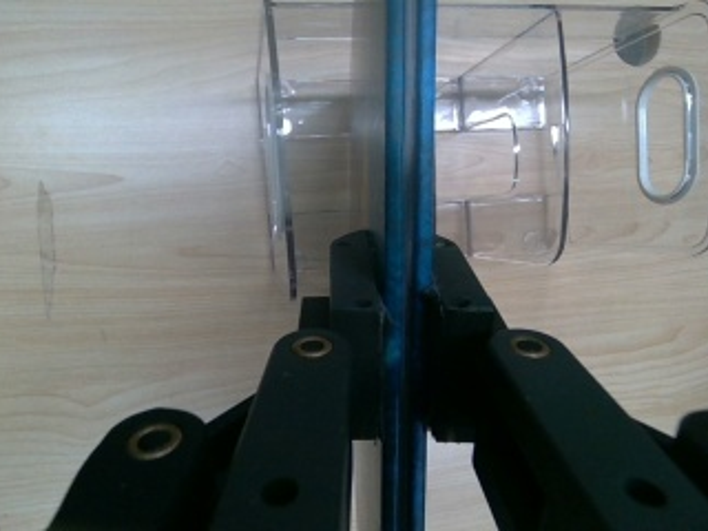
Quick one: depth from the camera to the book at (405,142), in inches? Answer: 3.6
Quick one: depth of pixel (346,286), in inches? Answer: 3.7
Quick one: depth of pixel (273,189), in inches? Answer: 14.0
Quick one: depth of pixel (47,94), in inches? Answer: 12.5
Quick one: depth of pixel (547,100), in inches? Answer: 15.8
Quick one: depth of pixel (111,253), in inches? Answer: 13.2
